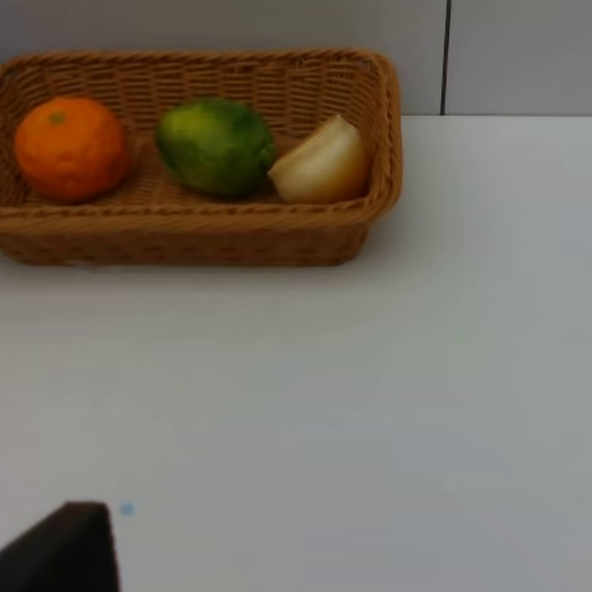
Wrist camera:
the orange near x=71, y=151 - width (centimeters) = 7.1
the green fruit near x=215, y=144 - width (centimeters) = 7.5
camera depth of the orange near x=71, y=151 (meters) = 0.534
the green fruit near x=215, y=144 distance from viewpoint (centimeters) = 53.4
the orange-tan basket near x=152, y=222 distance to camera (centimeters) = 48.2
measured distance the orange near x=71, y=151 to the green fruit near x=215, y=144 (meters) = 0.093
